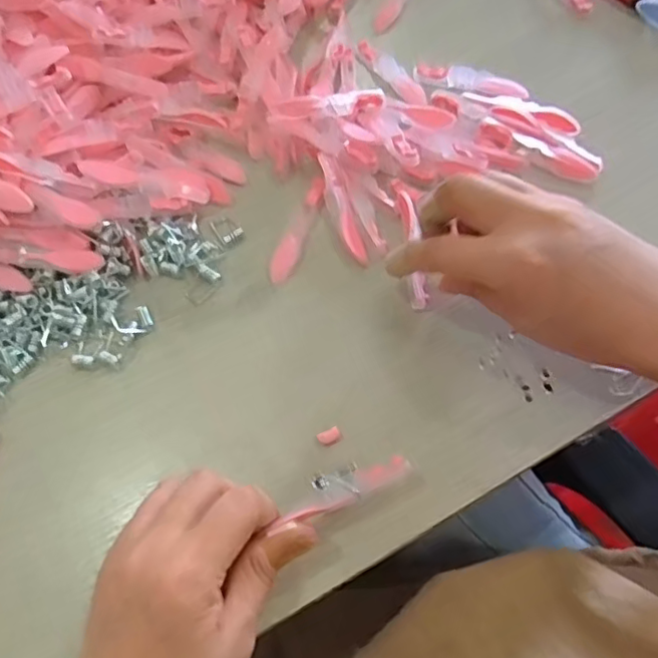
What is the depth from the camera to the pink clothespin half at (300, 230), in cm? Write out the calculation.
Edge pixels: (323, 179), (272, 283)
Physical span across the line of sight ≈ 7.2 cm
Span in the image = √((323 - 272)² + (283 - 179)²) = 116 px
Focal length ≈ 600 px
Depth = focal length · physical span / span in the image = 600 · 7.2 / 116 = 37.2 cm
